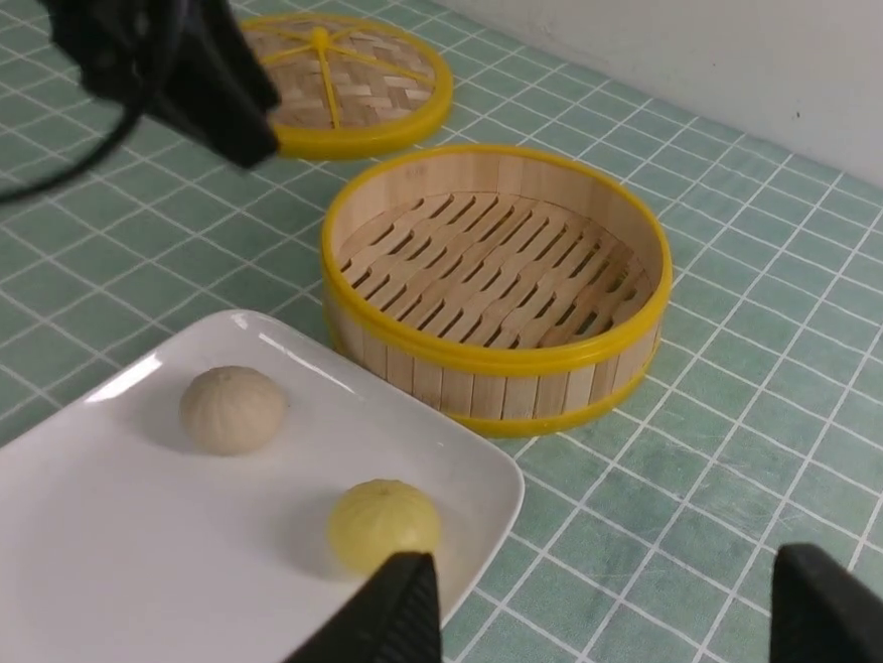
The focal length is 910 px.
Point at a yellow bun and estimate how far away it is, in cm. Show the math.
Pixel: (384, 520)
Opposite edges: (330, 541), (433, 505)
Size in the image = √((433 - 330)² + (541 - 505)²) = 109 px
True size ≈ 5.3 cm
Depth = focal length · true size / size in the image = 910 · 5.3 / 109 = 44.2 cm
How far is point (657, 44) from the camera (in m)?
0.86
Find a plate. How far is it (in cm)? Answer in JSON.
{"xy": [125, 575], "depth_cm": 45.1}
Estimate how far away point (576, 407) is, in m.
0.55
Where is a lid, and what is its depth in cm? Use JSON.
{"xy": [361, 79], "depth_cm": 78.0}
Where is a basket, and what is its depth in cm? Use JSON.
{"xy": [500, 265], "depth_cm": 63.3}
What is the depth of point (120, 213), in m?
0.66
